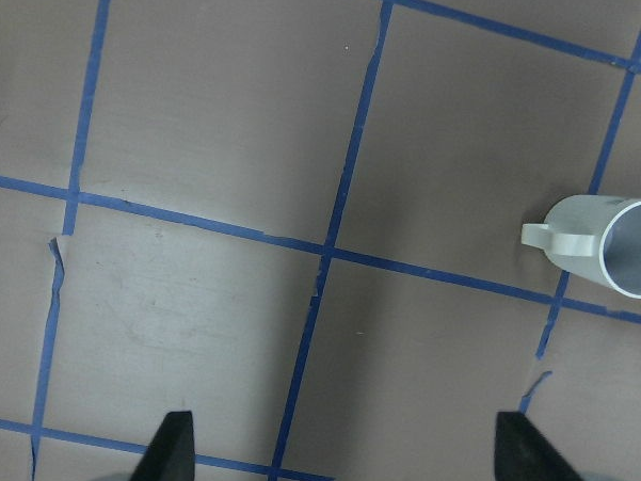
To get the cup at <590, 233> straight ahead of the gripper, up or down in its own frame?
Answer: Up.
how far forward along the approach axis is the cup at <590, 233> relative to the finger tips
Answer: 9.7 inches.
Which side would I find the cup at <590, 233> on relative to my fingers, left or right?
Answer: Right!
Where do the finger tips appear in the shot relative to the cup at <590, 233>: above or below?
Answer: Below.
